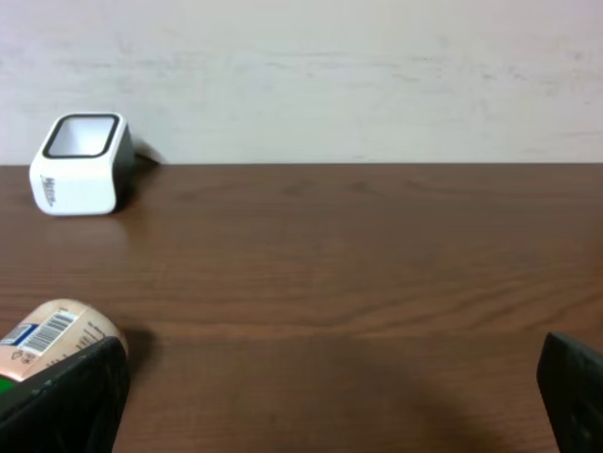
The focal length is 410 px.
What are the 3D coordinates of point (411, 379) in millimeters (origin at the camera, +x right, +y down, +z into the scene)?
(77, 106, 279)

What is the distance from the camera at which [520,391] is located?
0.874 ft

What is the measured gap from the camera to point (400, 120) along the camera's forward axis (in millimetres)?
564

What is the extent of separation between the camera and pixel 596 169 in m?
0.581

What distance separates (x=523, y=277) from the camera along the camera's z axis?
0.369 meters

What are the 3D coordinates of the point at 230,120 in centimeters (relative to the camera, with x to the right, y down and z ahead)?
(-9.7, -14.7, 56.9)

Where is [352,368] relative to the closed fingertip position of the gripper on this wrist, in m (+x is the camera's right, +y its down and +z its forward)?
(0.030, 0.066, 0.194)

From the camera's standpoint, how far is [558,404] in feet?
0.281

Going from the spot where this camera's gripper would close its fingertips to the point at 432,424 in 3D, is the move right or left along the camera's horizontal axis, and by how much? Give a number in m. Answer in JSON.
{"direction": "right", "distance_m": 0.076}

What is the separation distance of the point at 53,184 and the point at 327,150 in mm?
340

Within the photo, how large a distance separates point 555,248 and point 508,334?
6.11 inches

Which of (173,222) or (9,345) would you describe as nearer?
(9,345)

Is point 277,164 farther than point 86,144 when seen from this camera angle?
Yes

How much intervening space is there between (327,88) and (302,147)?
0.296 feet

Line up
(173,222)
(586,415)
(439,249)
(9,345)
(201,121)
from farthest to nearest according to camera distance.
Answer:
(201,121) → (173,222) → (439,249) → (9,345) → (586,415)

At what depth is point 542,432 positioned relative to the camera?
24.2cm

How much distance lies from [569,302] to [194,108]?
0.494 meters

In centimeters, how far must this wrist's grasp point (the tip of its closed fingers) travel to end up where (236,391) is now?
20.3

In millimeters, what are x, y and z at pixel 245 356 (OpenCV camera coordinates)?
(-40, 95, 301)

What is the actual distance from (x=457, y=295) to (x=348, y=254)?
0.365 feet

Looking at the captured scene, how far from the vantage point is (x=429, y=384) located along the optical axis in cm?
27.5

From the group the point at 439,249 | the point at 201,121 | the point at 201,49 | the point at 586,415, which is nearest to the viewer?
the point at 586,415

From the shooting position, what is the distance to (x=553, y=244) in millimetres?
415

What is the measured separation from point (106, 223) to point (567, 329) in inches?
18.41

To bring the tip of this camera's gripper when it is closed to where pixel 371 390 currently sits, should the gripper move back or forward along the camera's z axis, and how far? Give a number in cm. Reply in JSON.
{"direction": "forward", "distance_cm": 17.8}

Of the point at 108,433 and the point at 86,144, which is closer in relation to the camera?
the point at 108,433

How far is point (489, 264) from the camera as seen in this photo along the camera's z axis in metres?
0.388
